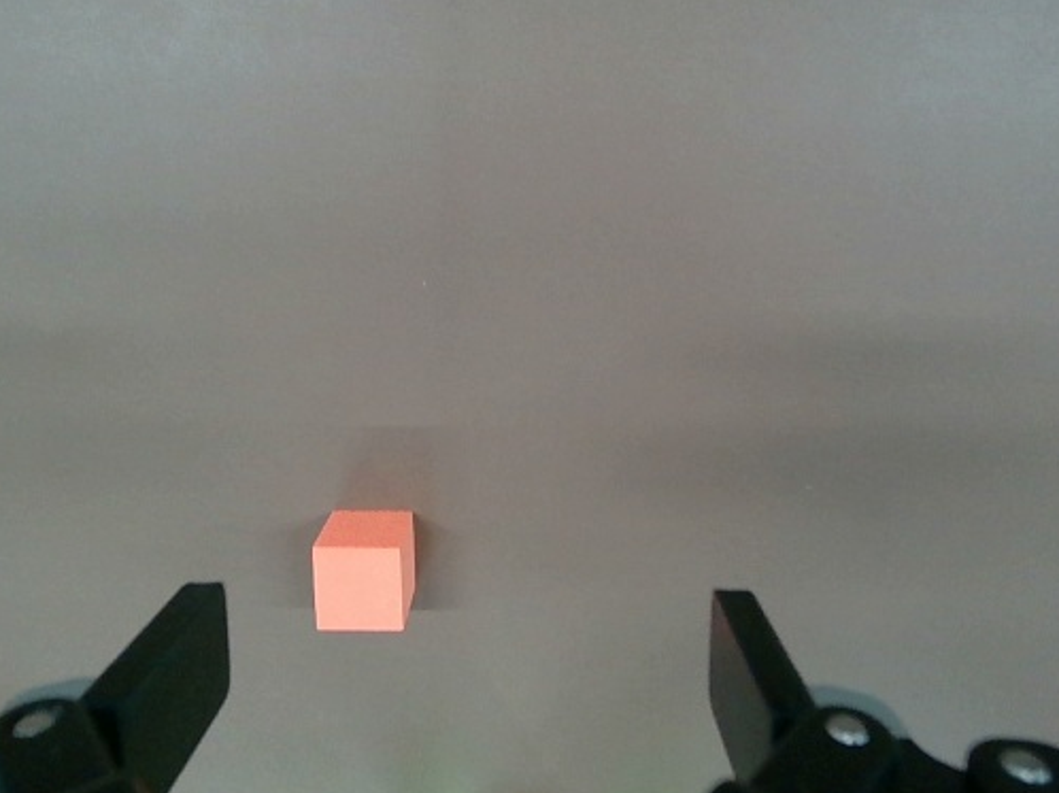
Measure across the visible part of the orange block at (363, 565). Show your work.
Actual size: about 8.2 cm
Endpoints: (363, 511), (363, 630)
Apparent size = 630 - 511 = 119 px
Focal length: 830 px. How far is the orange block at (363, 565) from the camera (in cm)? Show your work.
Depth = focal length * actual size / apparent size = 830 * 8.2 / 119 = 57.2 cm
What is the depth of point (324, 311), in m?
0.579
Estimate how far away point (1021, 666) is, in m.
0.635
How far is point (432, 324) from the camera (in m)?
0.580
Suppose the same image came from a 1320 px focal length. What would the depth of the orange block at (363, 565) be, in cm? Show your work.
Depth = focal length * actual size / apparent size = 1320 * 8.2 / 119 = 91.0 cm
